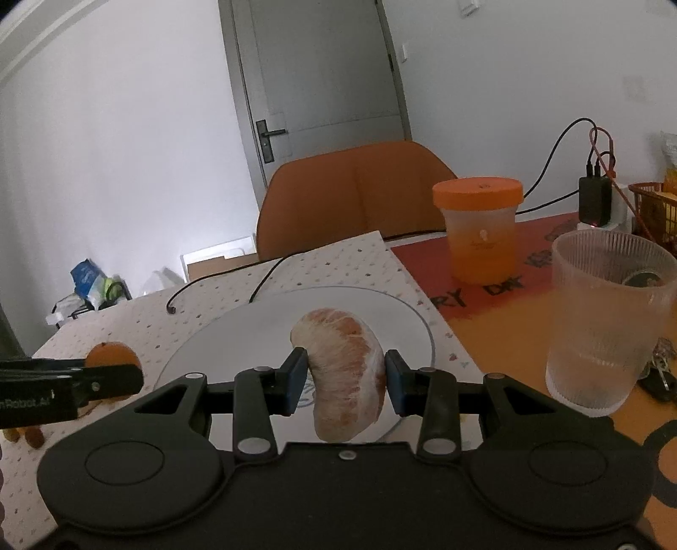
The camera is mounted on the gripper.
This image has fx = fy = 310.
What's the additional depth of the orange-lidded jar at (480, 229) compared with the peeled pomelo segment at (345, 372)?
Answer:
180 mm
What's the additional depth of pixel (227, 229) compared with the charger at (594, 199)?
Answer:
1356 mm
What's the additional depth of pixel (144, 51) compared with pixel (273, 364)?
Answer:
925 mm
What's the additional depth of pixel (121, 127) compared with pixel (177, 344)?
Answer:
1012 mm
